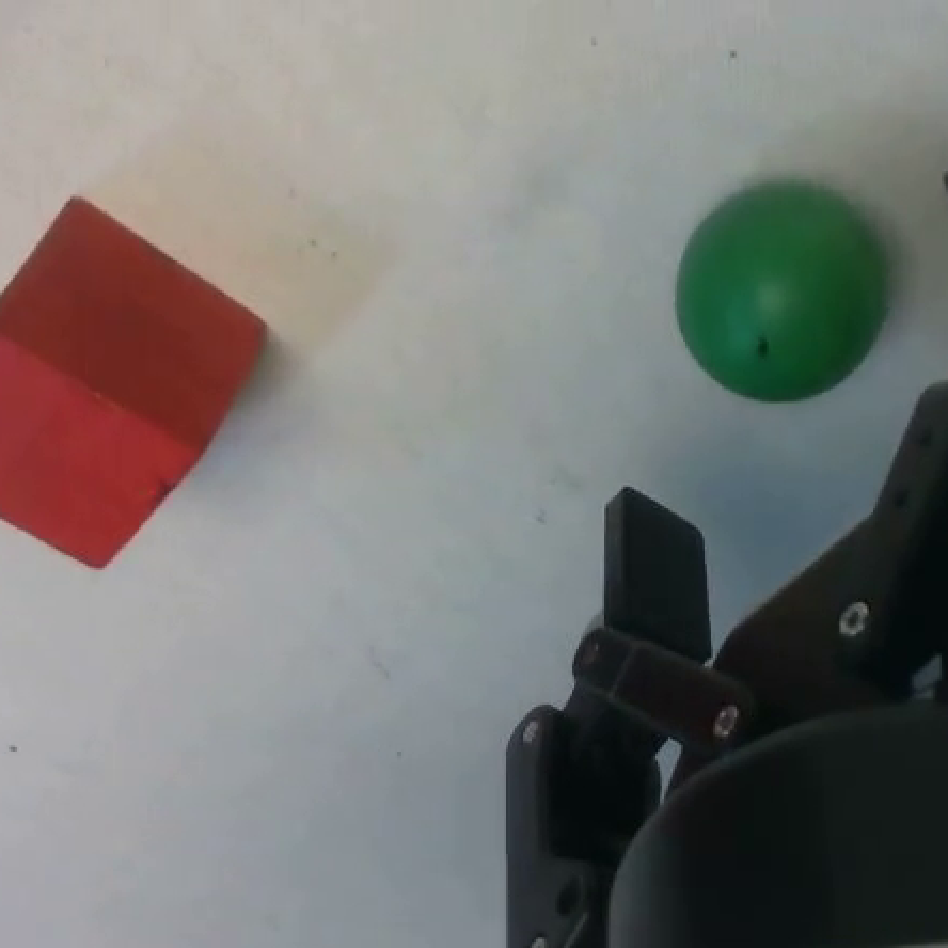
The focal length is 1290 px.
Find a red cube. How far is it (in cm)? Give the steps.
Location: (112, 361)
Edges: (4, 517), (174, 263)
Span in the image = √((174 − 4)² + (517 − 263)²) = 306 px
True span ≈ 6.7 cm
Distance from the camera = focal length × true span ÷ span in the image = 1290 × 6.7 ÷ 306 = 28.2 cm
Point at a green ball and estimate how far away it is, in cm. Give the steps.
Location: (782, 289)
Edges: (782, 182), (782, 400)
Span in the image = 400 − 182 = 218 px
True span ≈ 4.3 cm
Distance from the camera = focal length × true span ÷ span in the image = 1290 × 4.3 ÷ 218 = 25.4 cm
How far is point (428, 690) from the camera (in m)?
0.401
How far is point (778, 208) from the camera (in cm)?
25.2
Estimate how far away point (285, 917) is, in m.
0.502
